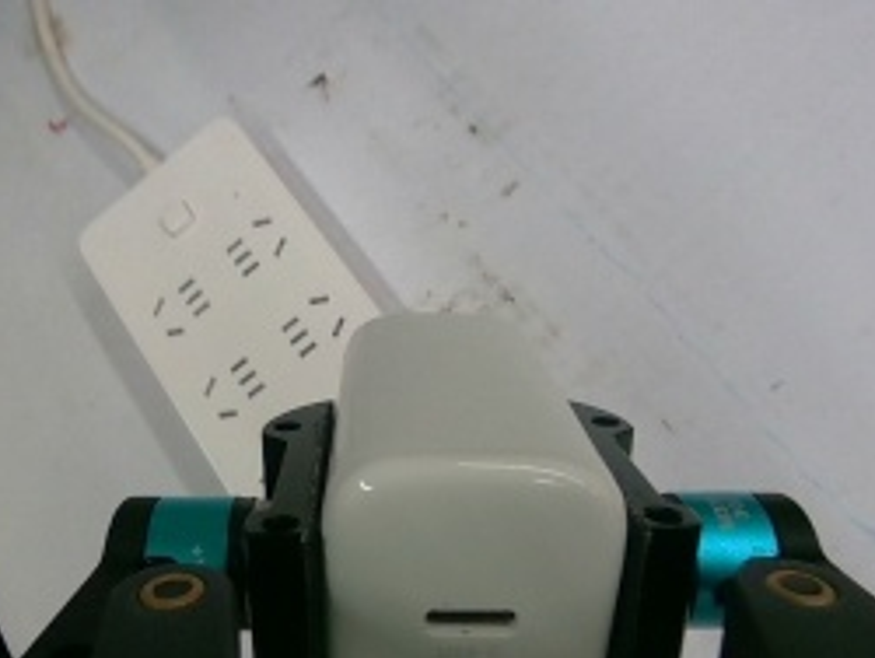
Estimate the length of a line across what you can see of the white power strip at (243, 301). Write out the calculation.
Real size ~ 8.6 cm
Edge pixels: (154, 369), (328, 238)
Size in pixels = sqrt((328 - 154)**2 + (369 - 238)**2) = 218 px
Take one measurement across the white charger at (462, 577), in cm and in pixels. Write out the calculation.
Real size ~ 2.9 cm
Edge pixels: (327, 577), (617, 577)
Size in pixels = 617 - 327 = 290 px
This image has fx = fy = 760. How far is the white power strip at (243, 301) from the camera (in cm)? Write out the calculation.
Distance from the camera = focal length * real size / size in pixels = 760 * 8.6 / 218 = 30.0 cm
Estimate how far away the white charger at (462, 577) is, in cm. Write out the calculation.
Distance from the camera = focal length * real size / size in pixels = 760 * 2.9 / 290 = 7.6 cm
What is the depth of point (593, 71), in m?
0.305
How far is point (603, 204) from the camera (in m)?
0.294
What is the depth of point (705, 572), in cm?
8.3
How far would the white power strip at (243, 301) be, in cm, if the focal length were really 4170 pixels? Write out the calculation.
Distance from the camera = focal length * real size / size in pixels = 4170 * 8.6 / 218 = 164.5 cm
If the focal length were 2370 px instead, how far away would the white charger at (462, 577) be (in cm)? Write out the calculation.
Distance from the camera = focal length * real size / size in pixels = 2370 * 2.9 / 290 = 23.7 cm
